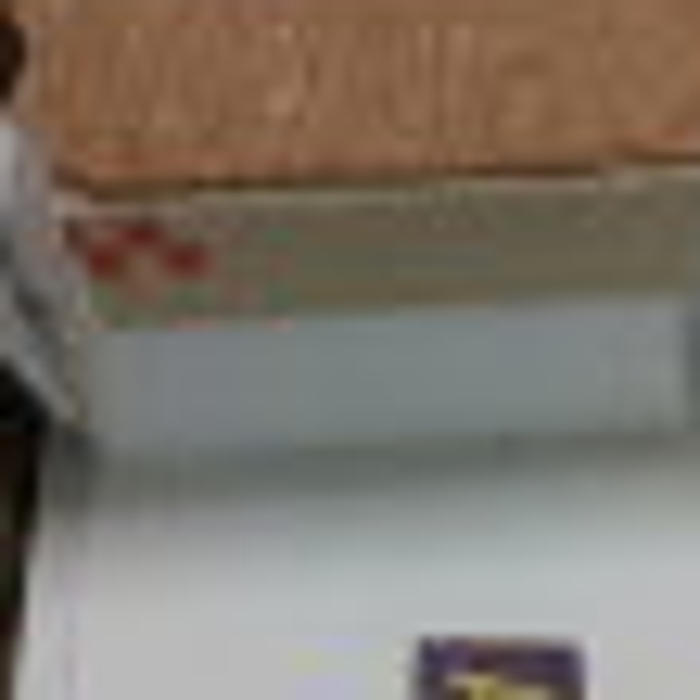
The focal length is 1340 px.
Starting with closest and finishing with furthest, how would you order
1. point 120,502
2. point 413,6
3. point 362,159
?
point 362,159, point 413,6, point 120,502

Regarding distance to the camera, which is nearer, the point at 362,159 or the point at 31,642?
the point at 362,159

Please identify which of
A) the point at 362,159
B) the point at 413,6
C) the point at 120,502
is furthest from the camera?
the point at 120,502

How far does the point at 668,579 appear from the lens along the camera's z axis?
332 millimetres

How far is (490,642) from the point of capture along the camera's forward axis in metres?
0.282

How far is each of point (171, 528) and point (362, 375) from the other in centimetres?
6.3

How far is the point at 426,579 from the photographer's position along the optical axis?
1.096 ft

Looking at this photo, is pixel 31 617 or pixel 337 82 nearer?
pixel 337 82

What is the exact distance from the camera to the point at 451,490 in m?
0.350

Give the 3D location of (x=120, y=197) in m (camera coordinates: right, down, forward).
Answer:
(-0.046, -0.031, 0.275)

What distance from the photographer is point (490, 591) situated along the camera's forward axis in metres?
0.331

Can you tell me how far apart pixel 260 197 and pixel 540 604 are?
127 mm

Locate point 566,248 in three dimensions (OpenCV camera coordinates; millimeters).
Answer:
(47, -22, 289)

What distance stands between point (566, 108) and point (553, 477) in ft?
0.364

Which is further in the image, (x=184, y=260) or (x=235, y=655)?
(x=235, y=655)

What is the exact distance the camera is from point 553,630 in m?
0.323

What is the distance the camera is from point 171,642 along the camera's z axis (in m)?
0.325

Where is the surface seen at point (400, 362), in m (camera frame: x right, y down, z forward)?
(0.013, 0.003, 0.339)

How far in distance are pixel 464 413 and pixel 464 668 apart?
0.093 m

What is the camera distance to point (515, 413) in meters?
0.357

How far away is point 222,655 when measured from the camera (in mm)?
322

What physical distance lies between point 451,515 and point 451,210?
0.322 ft
